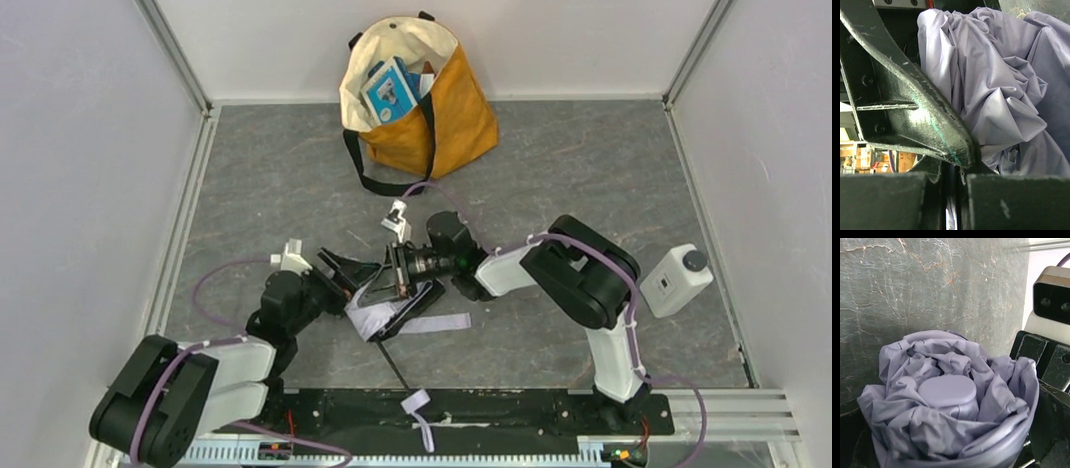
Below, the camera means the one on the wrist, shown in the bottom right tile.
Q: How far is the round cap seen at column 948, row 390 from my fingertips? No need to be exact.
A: 6 centimetres
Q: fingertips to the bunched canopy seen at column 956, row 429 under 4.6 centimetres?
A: no
